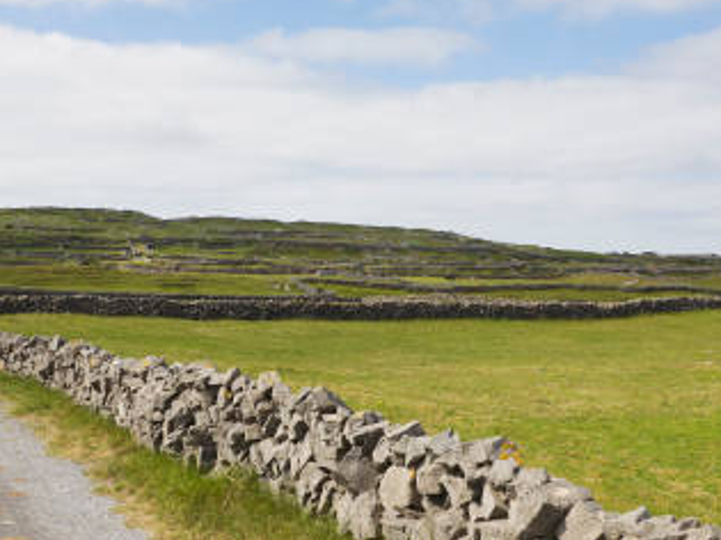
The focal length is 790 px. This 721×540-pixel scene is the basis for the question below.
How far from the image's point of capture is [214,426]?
13990 millimetres

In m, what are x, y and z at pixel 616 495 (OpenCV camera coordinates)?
(3.98, 3.51, 12.62)

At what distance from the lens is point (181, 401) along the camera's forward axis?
14658mm

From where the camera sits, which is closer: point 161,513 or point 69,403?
point 161,513

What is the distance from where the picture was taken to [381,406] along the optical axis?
65.7 ft

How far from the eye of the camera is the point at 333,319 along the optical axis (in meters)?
54.5

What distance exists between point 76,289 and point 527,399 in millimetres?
58286

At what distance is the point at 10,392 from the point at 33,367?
1.85m

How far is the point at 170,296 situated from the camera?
6355 cm

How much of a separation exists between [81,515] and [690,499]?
30.2ft

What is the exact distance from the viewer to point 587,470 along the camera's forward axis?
1409 cm

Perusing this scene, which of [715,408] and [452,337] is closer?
[715,408]

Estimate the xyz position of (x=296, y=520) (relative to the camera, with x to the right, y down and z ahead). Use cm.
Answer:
(-90, 347, 1106)

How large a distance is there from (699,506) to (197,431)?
26.8 feet

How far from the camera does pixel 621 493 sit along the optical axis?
41.9 ft

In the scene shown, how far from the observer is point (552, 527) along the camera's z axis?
794 cm

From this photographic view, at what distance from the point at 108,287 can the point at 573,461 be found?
65837mm

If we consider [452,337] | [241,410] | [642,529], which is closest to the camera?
[642,529]

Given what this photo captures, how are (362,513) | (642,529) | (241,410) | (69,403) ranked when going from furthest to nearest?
(69,403), (241,410), (362,513), (642,529)

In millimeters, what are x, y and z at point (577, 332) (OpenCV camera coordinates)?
(12865, 3740, 47808)

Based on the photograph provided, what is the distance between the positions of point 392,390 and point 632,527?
16151 mm

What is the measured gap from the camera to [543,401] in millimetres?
21321

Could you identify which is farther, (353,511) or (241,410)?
(241,410)
